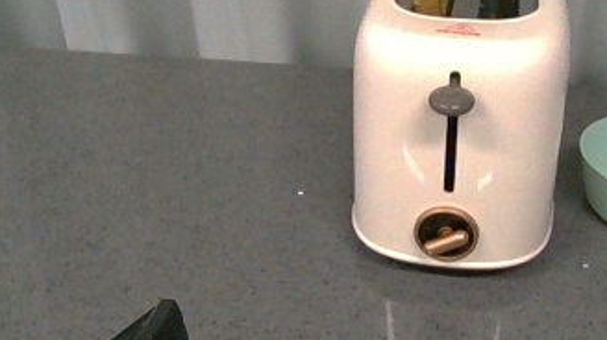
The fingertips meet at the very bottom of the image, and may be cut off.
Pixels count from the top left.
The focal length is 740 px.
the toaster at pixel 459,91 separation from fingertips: 29.2 centimetres.
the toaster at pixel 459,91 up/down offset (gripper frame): 8.5 centimetres down.
